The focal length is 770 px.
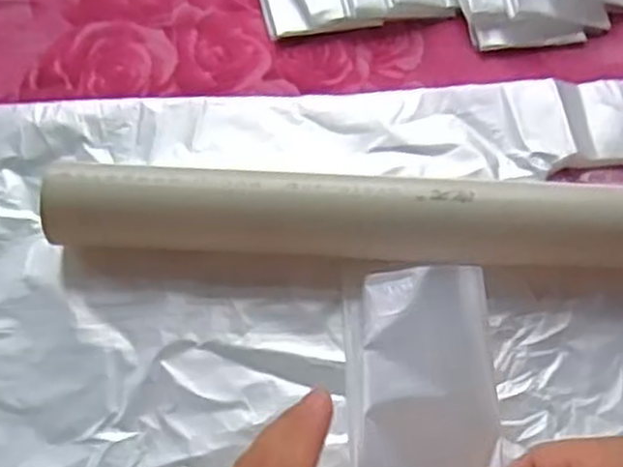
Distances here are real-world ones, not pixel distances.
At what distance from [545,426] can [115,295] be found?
203mm

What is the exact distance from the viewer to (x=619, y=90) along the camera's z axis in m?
0.413

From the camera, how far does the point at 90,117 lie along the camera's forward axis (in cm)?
40.2

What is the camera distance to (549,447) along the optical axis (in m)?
0.296

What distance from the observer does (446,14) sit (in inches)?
17.35

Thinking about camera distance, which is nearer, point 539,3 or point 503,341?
point 503,341

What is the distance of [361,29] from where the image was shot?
43.9 cm

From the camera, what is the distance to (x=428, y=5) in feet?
1.435

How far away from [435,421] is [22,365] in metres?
0.183

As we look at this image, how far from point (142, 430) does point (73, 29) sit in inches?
9.17

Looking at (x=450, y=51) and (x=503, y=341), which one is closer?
(x=503, y=341)

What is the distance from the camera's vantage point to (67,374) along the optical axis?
13.62 inches

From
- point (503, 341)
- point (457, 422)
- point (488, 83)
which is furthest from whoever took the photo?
point (488, 83)

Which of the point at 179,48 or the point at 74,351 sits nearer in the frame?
the point at 74,351

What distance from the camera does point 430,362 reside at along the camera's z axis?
0.325 metres

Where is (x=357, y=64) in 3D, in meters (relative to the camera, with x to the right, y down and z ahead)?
(0.026, -0.094, 0.429)

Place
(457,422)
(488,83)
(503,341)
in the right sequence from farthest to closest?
(488,83) > (503,341) > (457,422)

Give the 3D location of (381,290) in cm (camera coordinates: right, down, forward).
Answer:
(3.1, 2.5, 33.9)

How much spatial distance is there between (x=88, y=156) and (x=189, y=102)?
2.31 inches

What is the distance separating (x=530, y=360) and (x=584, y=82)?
0.539ft

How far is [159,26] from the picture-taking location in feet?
1.451

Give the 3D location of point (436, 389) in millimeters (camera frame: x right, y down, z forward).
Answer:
(53, 66, 322)

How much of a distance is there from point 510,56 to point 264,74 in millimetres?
139
